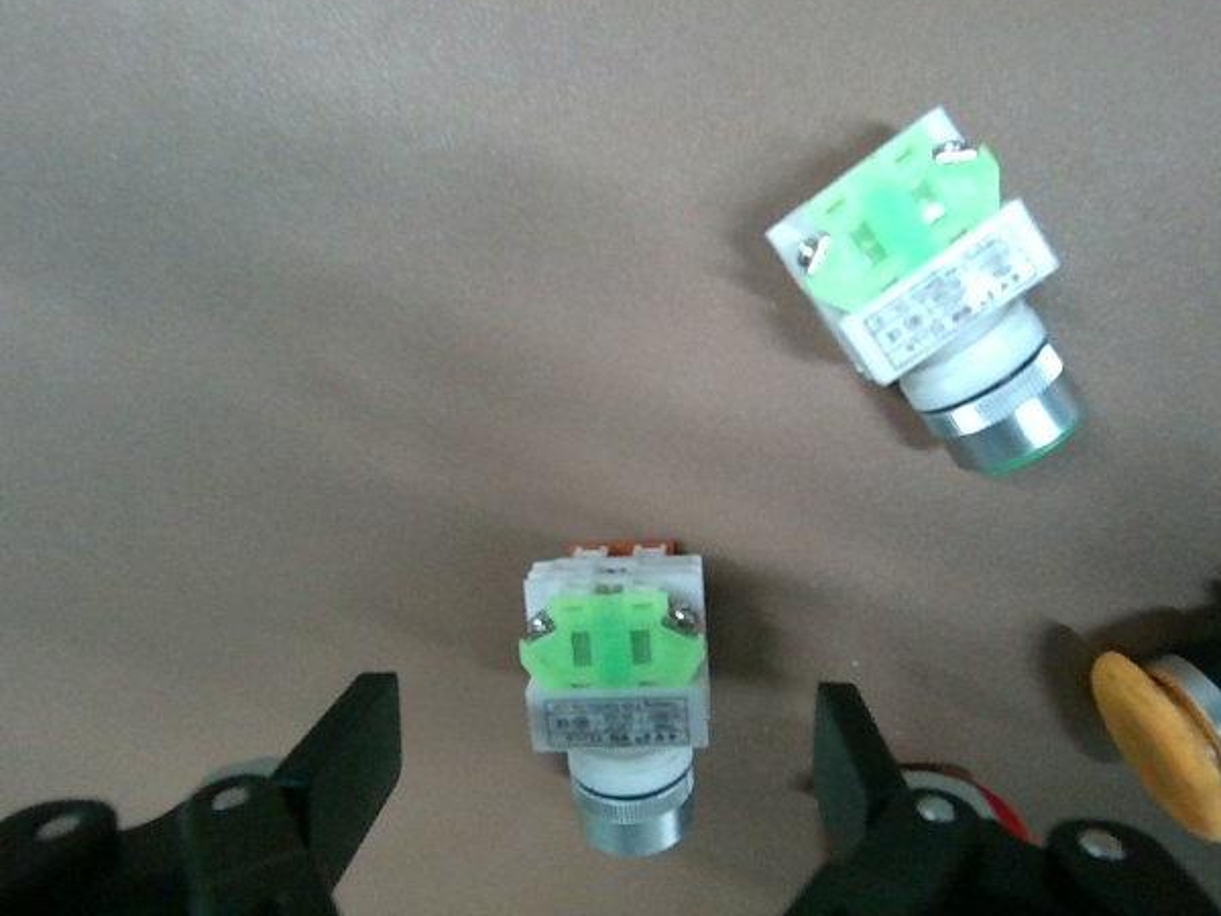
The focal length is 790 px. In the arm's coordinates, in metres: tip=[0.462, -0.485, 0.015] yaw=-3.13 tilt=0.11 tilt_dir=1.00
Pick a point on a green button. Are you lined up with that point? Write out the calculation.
Green button: pixel (611, 697)
Spot straight below the gripper: (608, 734)
Gap right in the picture: about 0.002 m
Gap up in the picture: about 0.013 m
Picture right, in the arm's axes = (cos(yaw), sin(yaw)) = (cos(-3.13), sin(-3.13)) = (-1.000, -0.012)
Picture up, in the arm's axes = (-sin(yaw), cos(yaw)) = (0.012, -1.000)
Move = gap right * picture right + gap up * picture up = 0.002 * (-1.000, -0.012) + 0.013 * (0.012, -1.000) = (-0.002, -0.013) m
New position = tip + move = (0.462, -0.485) + (-0.002, -0.013) = (0.460, -0.498) m
Distance to move = sqrt((-0.002)^2 + (-0.013)^2) = 0.013 m
Lined up (within 0.02 m)? 0.013 < 0.02, so yes
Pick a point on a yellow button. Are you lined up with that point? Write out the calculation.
Yellow button: pixel (1171, 743)
Spot straight below the gripper: (608, 734)
Gap right in the picture: about 0.111 m
Gap up in the picture: about 0.002 m
Picture right, in the arm's axes = (cos(yaw), sin(yaw)) = (cos(-3.13), sin(-3.13)) = (-1.000, -0.012)
Picture up, in the arm's axes = (-sin(yaw), cos(yaw)) = (0.012, -1.000)
Move = gap right * picture right + gap up * picture up = 0.111 * (-1.000, -0.012) + 0.002 * (0.012, -1.000) = (-0.111, -0.003) m
New position = tip + move = (0.462, -0.485) + (-0.111, -0.003) = (0.351, -0.488) m
Distance to move = sqrt((-0.111)^2 + (-0.003)^2) = 0.111 m
Lined up (within 0.02 m)? 0.111 >= 0.02, so no
